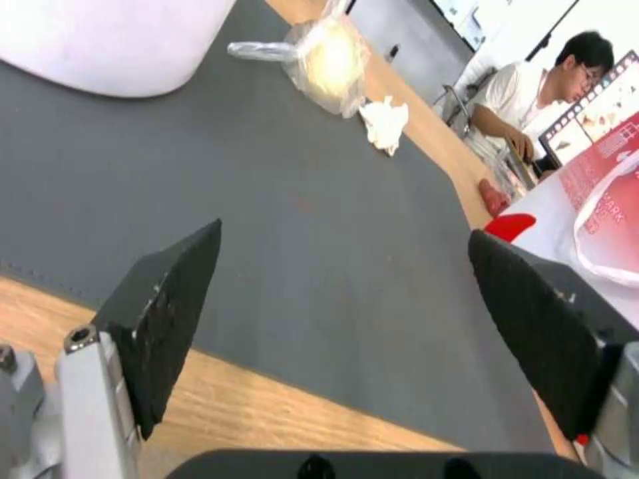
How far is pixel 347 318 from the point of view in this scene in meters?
0.24

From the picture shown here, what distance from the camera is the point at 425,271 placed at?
1.149 ft

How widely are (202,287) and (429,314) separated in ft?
0.83

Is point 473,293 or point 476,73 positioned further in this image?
point 476,73

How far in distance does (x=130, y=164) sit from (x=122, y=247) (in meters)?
0.04

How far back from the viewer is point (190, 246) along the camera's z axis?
102 millimetres

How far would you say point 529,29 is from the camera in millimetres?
2868

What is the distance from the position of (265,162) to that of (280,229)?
5.0cm

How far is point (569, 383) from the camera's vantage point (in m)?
0.08

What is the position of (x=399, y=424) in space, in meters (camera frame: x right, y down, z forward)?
(0.056, 0.094, 0.224)

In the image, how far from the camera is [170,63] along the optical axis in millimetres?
201

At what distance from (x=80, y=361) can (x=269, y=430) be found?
116 millimetres

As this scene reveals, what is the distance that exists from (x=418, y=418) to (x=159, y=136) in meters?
0.23

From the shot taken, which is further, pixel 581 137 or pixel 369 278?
pixel 581 137

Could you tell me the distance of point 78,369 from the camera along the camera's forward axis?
65 millimetres

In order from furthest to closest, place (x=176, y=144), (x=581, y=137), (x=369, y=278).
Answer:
(x=581, y=137) > (x=369, y=278) > (x=176, y=144)

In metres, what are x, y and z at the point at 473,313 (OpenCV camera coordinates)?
(0.179, 0.062, 0.375)

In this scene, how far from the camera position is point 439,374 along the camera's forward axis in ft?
0.91

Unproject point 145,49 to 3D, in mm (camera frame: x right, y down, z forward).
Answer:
(-97, -81, 179)

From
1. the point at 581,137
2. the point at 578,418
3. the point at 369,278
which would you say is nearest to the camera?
the point at 578,418

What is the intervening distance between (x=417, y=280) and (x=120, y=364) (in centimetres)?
29.5

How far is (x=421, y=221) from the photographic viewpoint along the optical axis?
1.327ft

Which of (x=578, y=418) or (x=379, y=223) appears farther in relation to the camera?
(x=379, y=223)
